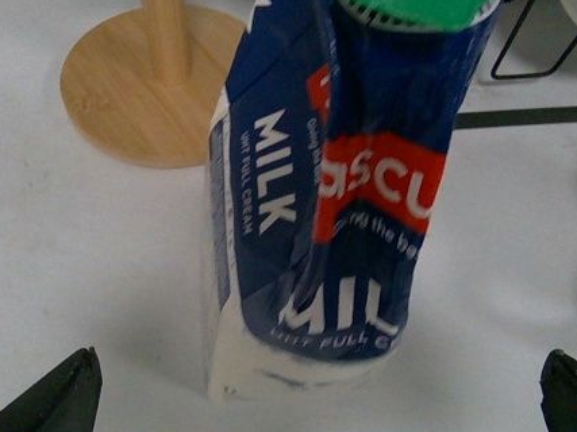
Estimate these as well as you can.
**Which of these two is further from the camera: the spot at pixel column 545, row 336, the spot at pixel column 310, row 338?**
The spot at pixel column 545, row 336.

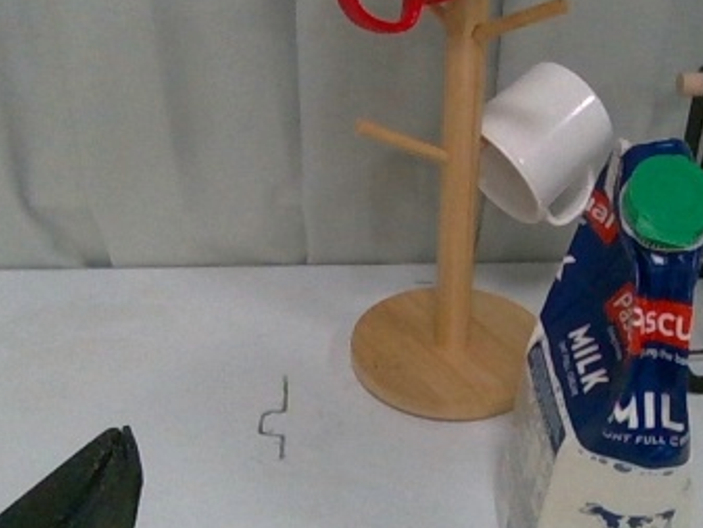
**Which of these two is further from the camera: the spot at pixel column 597, row 332, the spot at pixel column 297, row 203?**
The spot at pixel column 297, row 203.

